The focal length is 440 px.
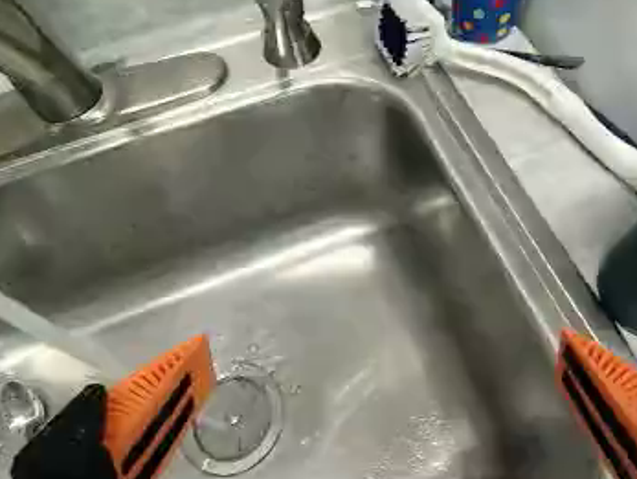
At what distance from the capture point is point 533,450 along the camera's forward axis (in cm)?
32.3

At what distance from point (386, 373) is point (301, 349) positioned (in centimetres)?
9.7

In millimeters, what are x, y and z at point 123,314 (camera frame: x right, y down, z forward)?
(-212, 84, 519)

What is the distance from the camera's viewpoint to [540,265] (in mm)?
289

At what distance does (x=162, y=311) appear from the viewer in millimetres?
520

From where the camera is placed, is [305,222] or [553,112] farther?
[305,222]

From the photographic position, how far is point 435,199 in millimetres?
363

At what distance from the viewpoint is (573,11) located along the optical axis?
328mm

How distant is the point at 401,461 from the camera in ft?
1.387

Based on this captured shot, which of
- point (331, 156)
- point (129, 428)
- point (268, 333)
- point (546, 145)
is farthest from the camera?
point (268, 333)

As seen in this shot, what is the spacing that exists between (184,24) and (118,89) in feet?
0.325

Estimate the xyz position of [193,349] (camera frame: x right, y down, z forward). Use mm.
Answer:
(-47, 43, 177)

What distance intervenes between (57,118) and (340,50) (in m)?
0.243

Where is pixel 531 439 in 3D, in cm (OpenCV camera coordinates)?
(16.8, 15.9, 32.3)

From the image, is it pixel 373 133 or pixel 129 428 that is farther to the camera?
pixel 373 133

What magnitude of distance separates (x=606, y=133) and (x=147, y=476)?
0.346m

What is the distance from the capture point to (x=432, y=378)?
44.5 centimetres

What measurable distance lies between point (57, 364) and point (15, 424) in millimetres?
68

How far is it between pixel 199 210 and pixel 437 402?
0.314 m

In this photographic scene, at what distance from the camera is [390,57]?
0.379 metres

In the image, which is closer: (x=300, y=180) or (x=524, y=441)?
(x=524, y=441)

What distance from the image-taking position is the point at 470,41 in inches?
15.29

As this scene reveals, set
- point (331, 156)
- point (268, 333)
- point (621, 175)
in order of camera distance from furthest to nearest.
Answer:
1. point (268, 333)
2. point (331, 156)
3. point (621, 175)
